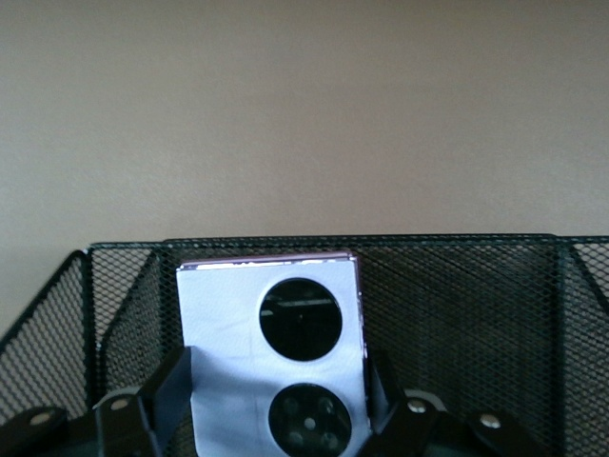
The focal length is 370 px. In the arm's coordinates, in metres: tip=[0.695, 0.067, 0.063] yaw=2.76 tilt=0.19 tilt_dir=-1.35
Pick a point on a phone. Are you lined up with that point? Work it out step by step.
Phone: at (276, 314)
Spot straight below the gripper: (282, 364)
Error right in the image: about 0.001 m
Error up in the image: about 0.025 m
Image right, in the arm's axes = (cos(yaw), sin(yaw)) = (cos(2.76), sin(2.76)) = (-0.928, 0.372)
Image up, in the arm's axes = (-sin(yaw), cos(yaw)) = (-0.372, -0.928)
Move = error right * image right + error up * image up = 0.001 * (-0.928, 0.372) + 0.025 * (-0.372, -0.928) = (-0.010, -0.023) m
Target = tip + move = (0.695, 0.067) + (-0.010, -0.023) = (0.685, 0.044) m
Length of the move = sqrt((-0.010)^2 + (-0.023)^2) = 0.025 m
Lined up (within 0.02 m)? 0.025 >= 0.02, so no
